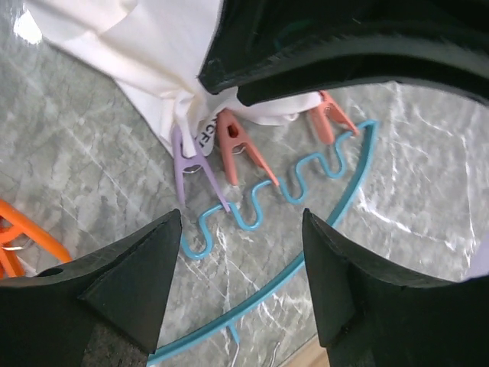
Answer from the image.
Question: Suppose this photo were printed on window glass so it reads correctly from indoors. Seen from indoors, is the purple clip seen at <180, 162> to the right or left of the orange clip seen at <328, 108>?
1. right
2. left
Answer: 2. left

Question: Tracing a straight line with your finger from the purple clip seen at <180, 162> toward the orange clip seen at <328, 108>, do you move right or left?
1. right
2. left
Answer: 1. right

